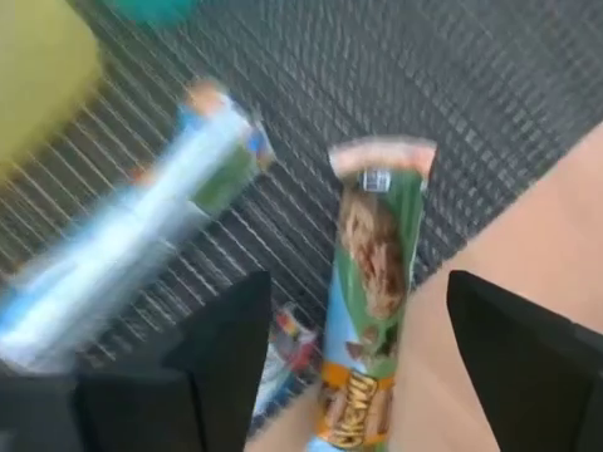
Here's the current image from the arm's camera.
Along the line the hand is pointing, how far ahead of the fingertips does the white-silver bar at (130, 256) lie? Answer: about 45 millimeters
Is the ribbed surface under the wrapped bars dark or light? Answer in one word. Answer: Dark
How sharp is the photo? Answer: The photo is blurry overall, especially toward the left side.
gripper axis vs the white-silver bar at (130, 256): inside 30 millimeters? (Y/N) Answer: N
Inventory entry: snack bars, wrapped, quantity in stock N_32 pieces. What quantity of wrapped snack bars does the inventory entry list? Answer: The entry lists N_32 pieces in stock.
How far apart are the jaw tips and the green-and-orange bar at (373, 283)? Answer: about 51 millimeters
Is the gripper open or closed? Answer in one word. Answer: Open
